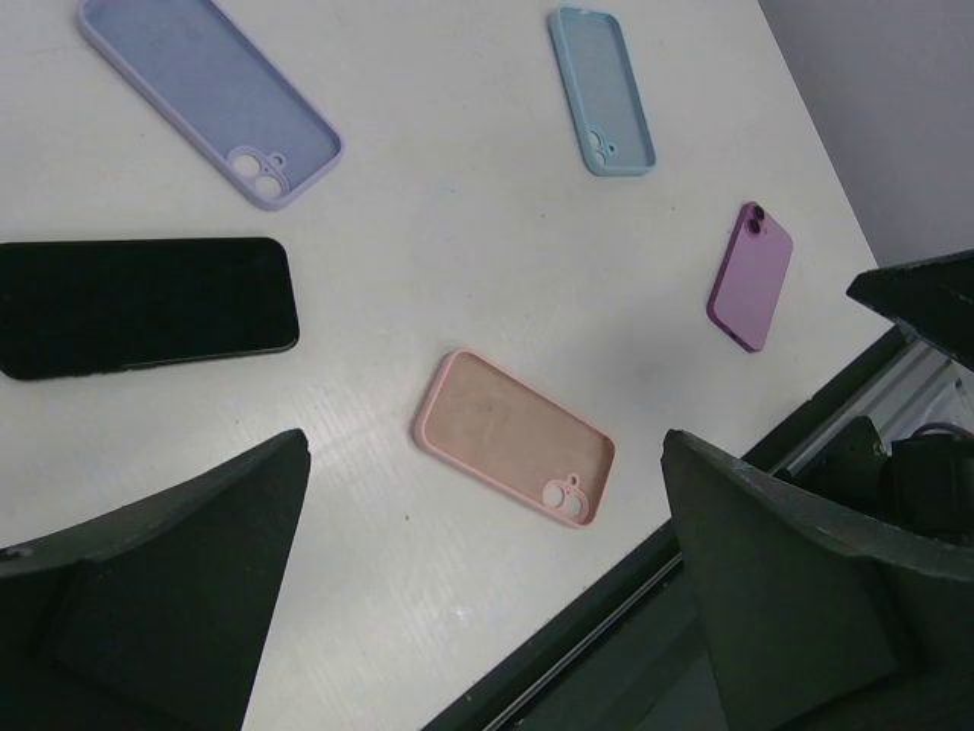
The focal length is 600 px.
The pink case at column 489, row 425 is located 26.2 cm from the end effector's fingertips.
